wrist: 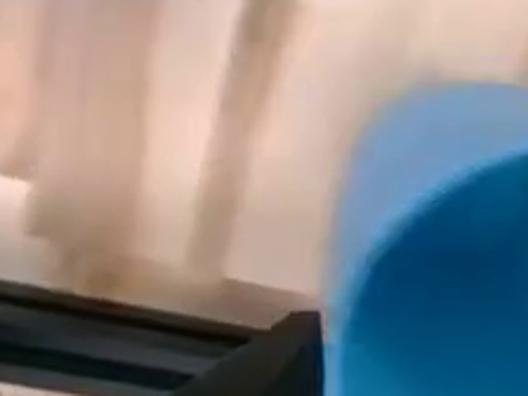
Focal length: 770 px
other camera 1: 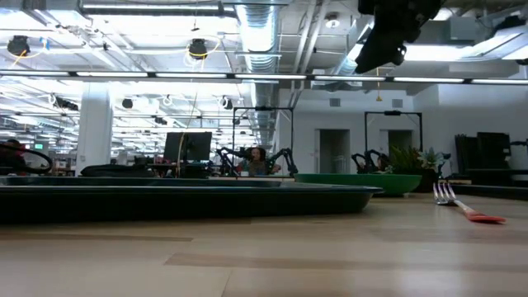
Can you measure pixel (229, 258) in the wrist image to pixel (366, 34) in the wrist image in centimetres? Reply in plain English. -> Roughly 8 centimeters.
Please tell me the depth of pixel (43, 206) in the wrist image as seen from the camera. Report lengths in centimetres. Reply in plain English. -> Looks like 23 centimeters.
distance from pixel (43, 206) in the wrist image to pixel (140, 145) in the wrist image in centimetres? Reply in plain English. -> Looks like 3 centimeters.
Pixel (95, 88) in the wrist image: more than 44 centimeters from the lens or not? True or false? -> False.
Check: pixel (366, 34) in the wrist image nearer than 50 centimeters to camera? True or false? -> True.
